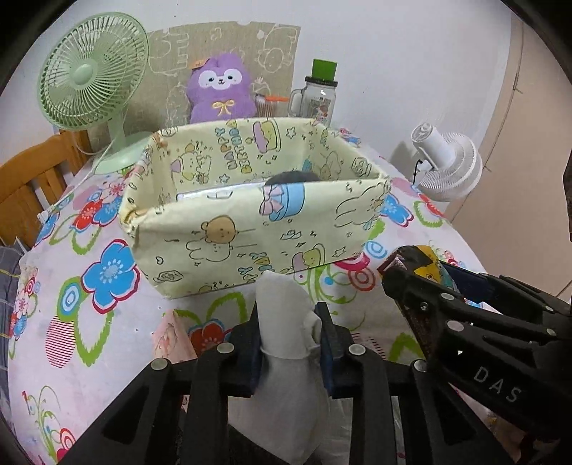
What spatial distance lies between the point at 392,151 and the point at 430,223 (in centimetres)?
56.4

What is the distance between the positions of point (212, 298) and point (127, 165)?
345 mm

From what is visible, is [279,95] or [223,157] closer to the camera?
[223,157]

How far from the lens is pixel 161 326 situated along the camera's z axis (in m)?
0.145

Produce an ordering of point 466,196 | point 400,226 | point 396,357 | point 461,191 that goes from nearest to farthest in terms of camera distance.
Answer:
point 396,357 < point 400,226 < point 461,191 < point 466,196

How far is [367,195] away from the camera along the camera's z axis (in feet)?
0.496

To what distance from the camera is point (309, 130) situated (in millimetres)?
244

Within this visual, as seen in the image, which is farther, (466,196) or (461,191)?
(466,196)

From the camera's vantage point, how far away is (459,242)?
0.276 meters

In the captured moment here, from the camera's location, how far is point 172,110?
0.409 meters

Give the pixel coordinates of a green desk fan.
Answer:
(93, 82)

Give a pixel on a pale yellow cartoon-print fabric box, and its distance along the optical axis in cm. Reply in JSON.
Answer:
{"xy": [229, 243], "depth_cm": 13.7}

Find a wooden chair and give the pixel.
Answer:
[31,176]

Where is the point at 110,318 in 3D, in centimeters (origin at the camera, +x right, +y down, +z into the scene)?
(-16.5, 6.3, 14.7)

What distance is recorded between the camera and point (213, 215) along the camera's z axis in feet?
0.371

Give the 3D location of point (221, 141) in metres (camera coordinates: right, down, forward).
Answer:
(-0.075, -0.122, 0.218)

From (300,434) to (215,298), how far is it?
0.132m

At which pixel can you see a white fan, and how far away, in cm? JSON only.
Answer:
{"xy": [447, 161], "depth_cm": 54.6}

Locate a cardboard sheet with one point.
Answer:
[229, 47]

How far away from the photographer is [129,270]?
183mm

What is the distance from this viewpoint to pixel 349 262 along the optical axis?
0.732 feet

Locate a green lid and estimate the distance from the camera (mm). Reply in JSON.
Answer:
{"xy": [324, 70], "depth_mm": 341}

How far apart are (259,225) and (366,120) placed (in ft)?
2.189
